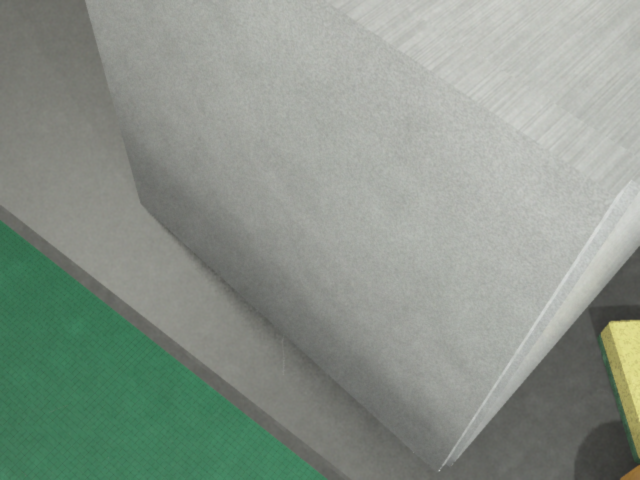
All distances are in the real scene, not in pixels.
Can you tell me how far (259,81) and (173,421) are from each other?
1.002 m

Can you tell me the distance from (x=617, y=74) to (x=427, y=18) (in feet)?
0.209

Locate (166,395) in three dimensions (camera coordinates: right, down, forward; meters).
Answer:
(-0.258, 0.262, 1.243)

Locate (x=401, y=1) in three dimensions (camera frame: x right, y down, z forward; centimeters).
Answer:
(2.8, -8.1, 25.0)

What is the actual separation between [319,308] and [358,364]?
0.042m

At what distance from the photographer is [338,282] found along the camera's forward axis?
38.0 cm

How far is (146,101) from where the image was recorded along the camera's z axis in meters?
0.415

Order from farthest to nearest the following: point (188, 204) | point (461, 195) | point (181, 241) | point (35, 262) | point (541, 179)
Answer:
point (35, 262) > point (181, 241) > point (188, 204) > point (461, 195) > point (541, 179)

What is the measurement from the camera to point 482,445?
45.9 cm

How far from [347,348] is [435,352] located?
0.286 ft

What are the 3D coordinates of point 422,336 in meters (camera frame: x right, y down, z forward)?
(0.048, 0.046, 0.349)

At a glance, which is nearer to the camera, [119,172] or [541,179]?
[541,179]

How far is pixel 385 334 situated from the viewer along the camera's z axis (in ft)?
1.240

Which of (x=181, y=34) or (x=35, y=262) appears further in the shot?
(x=35, y=262)

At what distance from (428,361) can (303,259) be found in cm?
8.5

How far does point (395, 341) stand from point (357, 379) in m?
0.081

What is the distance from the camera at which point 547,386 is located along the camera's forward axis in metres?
0.482

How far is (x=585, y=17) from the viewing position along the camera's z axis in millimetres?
250

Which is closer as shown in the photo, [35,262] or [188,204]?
[188,204]

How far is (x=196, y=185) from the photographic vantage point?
0.440 m

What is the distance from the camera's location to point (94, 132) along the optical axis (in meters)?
0.580

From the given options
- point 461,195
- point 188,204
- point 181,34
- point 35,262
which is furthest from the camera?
point 35,262

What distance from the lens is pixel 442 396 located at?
0.375 m
